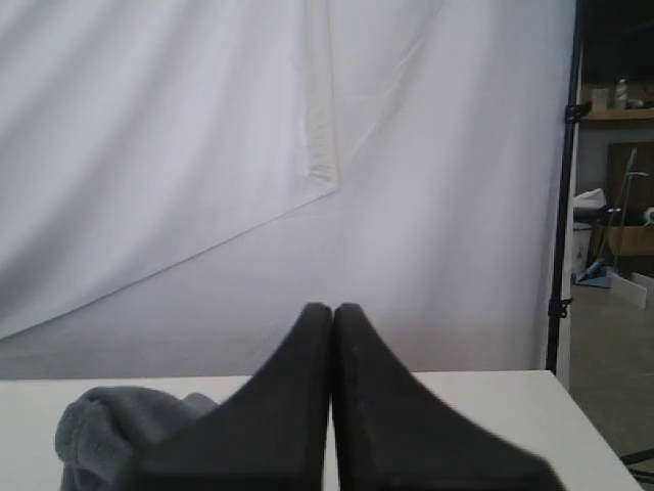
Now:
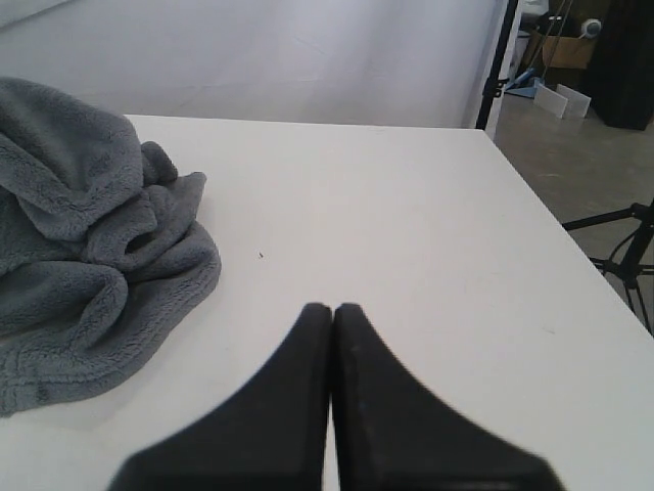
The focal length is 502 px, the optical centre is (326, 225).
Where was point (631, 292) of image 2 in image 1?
out of view
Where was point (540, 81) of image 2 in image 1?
[612, 270]
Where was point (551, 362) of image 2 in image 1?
out of view
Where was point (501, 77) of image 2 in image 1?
[563, 296]
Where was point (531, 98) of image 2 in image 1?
[607, 288]
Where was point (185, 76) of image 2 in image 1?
[266, 313]
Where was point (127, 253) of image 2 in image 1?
out of view
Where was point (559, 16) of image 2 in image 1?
[618, 208]
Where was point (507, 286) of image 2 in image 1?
out of view
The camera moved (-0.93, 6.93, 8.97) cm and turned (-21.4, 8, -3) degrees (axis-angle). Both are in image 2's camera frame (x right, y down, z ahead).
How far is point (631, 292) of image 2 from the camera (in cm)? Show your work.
In image 1: out of view, so can't triangulate
Depth ≈ 144.8 cm
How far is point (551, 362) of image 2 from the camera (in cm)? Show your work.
In image 1: out of view, so can't triangulate
Depth ≈ 35.7 cm
